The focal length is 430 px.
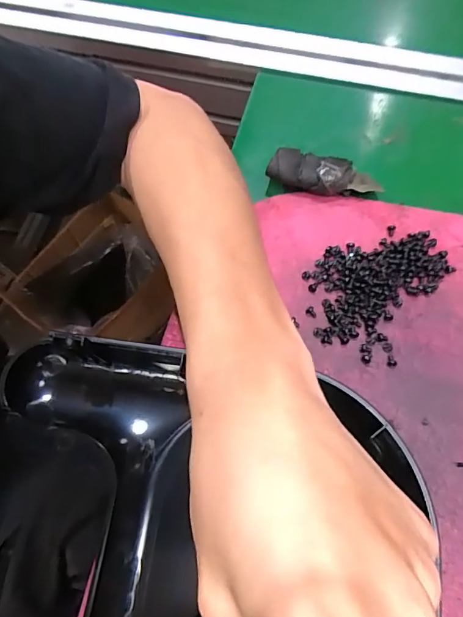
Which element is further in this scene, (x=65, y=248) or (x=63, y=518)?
(x=65, y=248)

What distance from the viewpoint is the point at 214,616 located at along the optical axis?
0.135 meters

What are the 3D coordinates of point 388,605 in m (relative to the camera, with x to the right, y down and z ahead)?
(0.039, 0.073, 0.106)

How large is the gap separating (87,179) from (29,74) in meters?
0.065

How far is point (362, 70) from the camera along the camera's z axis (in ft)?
1.084

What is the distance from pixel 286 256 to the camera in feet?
0.869

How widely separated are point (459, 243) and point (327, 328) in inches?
3.90

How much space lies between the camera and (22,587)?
0.362m

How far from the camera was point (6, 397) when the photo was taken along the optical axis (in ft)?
0.707

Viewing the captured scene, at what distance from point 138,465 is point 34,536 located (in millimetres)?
215

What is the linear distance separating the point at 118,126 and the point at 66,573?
36.8cm

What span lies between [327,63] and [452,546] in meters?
0.333

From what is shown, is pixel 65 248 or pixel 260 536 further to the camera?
pixel 65 248

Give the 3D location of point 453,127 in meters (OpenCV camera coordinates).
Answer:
(0.158, -0.128, 0.304)

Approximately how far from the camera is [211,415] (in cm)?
14.9

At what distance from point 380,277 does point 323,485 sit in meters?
0.157

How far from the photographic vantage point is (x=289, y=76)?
0.325 metres

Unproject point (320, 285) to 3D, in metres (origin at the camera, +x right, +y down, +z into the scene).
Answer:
(0.053, -0.014, 0.256)

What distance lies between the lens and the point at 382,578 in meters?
0.111

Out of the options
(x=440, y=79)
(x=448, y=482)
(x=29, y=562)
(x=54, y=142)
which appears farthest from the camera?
(x=29, y=562)

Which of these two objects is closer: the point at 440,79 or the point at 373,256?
the point at 373,256

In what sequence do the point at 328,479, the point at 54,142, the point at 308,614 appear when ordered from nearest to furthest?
the point at 308,614 → the point at 328,479 → the point at 54,142

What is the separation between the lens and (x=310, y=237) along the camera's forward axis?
26.7 cm
